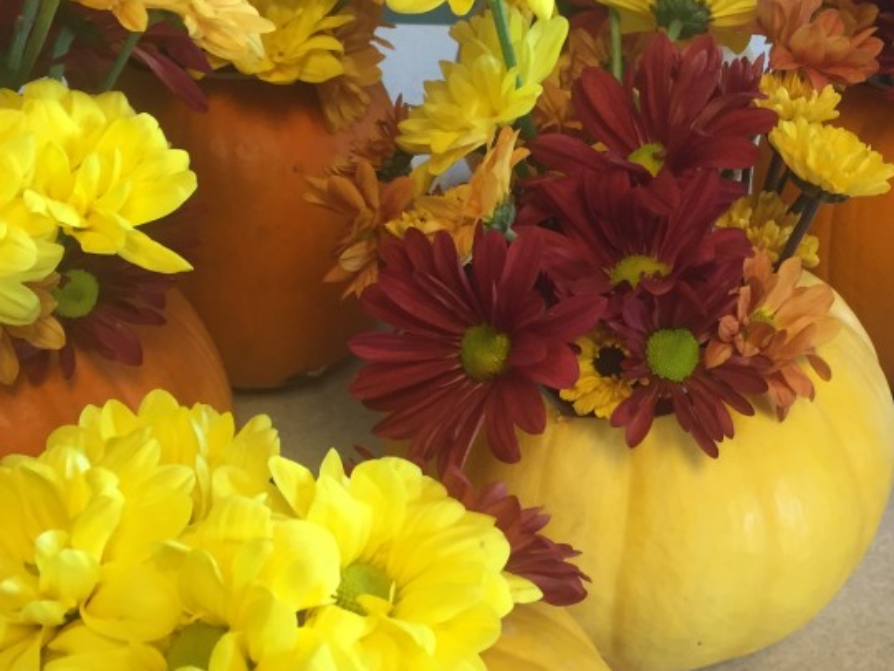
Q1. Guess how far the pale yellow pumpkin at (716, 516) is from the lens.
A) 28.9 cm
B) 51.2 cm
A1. B

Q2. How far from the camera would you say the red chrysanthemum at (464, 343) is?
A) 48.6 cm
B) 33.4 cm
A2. A

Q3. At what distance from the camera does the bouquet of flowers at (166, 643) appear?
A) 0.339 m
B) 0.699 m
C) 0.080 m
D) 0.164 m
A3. A

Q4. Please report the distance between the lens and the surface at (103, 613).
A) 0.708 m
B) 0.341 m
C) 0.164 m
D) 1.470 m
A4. B

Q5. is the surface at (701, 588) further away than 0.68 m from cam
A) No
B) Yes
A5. A

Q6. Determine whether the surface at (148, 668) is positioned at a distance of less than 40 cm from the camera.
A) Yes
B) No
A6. A

